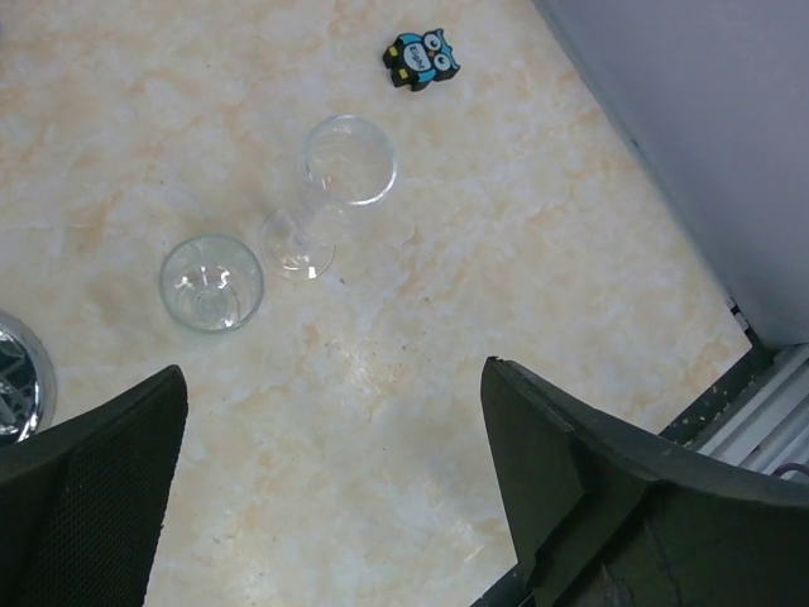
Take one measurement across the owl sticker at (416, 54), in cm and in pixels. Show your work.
Physical size ≈ 5.6 cm
Edge pixels: (408, 33), (429, 83)
Apparent size = √((429 - 408)² + (83 - 33)²) = 54 px
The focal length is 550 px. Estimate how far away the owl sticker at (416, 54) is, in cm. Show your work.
Depth = focal length × physical size / apparent size = 550 × 5.6 / 54 = 57.0 cm
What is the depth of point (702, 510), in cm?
6.0
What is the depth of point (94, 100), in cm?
47.2
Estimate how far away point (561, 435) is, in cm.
9.7
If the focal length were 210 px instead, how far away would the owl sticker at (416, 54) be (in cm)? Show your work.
Depth = focal length × physical size / apparent size = 210 × 5.6 / 54 = 21.8 cm
